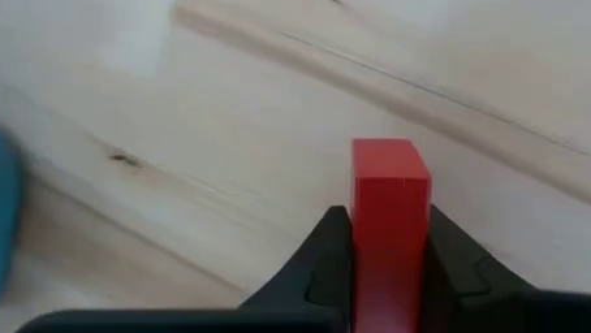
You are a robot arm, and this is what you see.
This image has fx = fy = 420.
Point (x=435, y=21) lies at roughly 0.120 metres from the camera.
The camera's distance to point (x=402, y=200) comes out to 0.080 metres.
In this image, point (x=392, y=24) is behind the red block at pixel (x=388, y=223) by roughly 0.043 metres.
The difference in camera distance, point (x=35, y=204) minus point (x=396, y=314), is 0.094 metres.
Between point (x=535, y=171) and point (x=87, y=236), the one more in the foreground is point (x=535, y=171).
